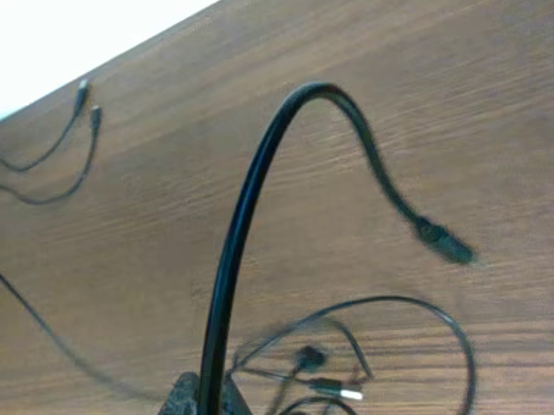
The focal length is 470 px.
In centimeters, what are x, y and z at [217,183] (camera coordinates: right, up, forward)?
(-6.0, 2.3, 45.7)

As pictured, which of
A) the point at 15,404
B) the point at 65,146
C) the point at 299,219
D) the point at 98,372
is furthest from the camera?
the point at 65,146

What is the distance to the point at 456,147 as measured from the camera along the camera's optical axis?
1.213ft

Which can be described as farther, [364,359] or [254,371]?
[254,371]

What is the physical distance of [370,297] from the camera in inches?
14.23

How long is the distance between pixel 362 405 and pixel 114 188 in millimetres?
347

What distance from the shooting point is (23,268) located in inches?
21.70

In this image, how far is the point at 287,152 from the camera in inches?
17.03

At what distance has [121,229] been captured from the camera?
1.624ft

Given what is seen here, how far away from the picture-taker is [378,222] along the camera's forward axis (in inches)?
14.81

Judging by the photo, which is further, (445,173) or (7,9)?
(7,9)

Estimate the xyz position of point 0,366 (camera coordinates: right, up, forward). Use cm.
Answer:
(-33.3, -19.3, 51.7)

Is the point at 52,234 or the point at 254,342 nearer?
the point at 254,342

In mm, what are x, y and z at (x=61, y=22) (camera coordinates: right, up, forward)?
(-257, 222, 534)

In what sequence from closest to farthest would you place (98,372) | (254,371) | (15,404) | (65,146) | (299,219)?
1. (254,371)
2. (299,219)
3. (98,372)
4. (15,404)
5. (65,146)

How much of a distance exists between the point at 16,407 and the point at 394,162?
0.475 meters

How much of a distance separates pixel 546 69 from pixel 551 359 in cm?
19.9

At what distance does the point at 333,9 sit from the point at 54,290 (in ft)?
1.394

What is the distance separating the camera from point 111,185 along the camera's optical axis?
524 mm

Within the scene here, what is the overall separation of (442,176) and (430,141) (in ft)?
0.099

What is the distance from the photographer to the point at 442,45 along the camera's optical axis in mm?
401

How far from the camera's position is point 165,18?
1.814 ft

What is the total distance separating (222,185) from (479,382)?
26.5cm
